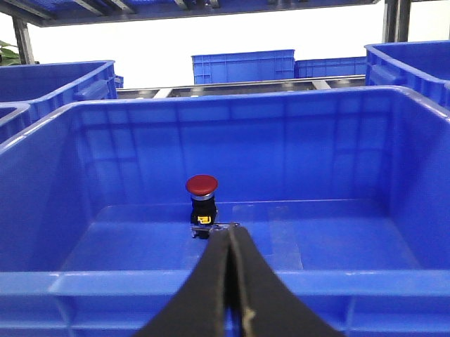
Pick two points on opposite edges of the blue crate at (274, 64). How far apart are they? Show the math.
Actual size ≈ 42.4 cm
Opposite edges: (193, 70), (294, 63)
Size in pixels = √((294 - 193)² + (70 - 63)²) = 101 px
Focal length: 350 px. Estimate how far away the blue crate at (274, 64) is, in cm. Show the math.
Distance = focal length · actual size / size in pixels = 350 · 42.4 / 101 = 146.9 cm
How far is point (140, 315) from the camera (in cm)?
17.6
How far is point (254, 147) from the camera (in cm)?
46.4
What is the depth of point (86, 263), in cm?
41.6
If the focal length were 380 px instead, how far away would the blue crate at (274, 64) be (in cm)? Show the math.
Distance = focal length · actual size / size in pixels = 380 · 42.4 / 101 = 159.5 cm
